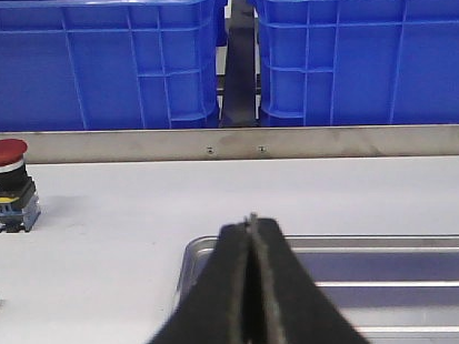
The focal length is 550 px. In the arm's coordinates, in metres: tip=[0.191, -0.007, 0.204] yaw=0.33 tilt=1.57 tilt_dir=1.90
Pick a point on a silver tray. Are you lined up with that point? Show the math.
Silver tray: pixel (432, 299)
Where the gripper would land, going straight down: below the image
Offset right in the image ≈ 0.116 m
Offset up in the image ≈ 0.217 m
Image right, in the arm's axes = (cos(yaw), sin(yaw)) = (cos(0.33), sin(0.33)) = (0.946, 0.324)
Image up, in the arm's axes = (-sin(yaw), cos(yaw)) = (-0.324, 0.946)
Move = offset right × image right + offset up × image up = 0.116 × (0.946, 0.324) + 0.217 × (-0.324, 0.946) = (0.039, 0.243) m
New position = tip + move = (0.191, -0.007) + (0.039, 0.243) = (0.230, 0.236) m
Distance to move = √(0.039² + 0.243²) = 0.246 m
Lined up (within 0.02 m)? 0.246 ≥ 0.02, so no
